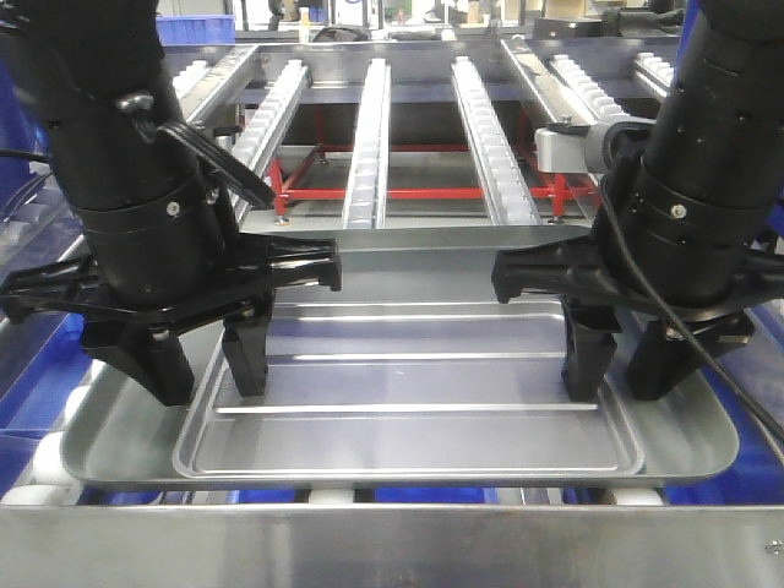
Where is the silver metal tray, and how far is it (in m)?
(347, 388), 0.356 m
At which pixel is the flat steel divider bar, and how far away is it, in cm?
(566, 105), 74.5 cm
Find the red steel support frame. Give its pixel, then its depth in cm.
(545, 174), 33.3 cm
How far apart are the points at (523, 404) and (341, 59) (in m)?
0.920
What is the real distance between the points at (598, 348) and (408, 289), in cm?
16.7
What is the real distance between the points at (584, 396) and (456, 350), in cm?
8.3
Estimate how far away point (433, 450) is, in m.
0.316
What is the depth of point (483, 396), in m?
0.347
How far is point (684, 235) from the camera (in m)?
0.254
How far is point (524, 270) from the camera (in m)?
0.287
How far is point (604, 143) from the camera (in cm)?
30.3
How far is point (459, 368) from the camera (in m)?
0.368
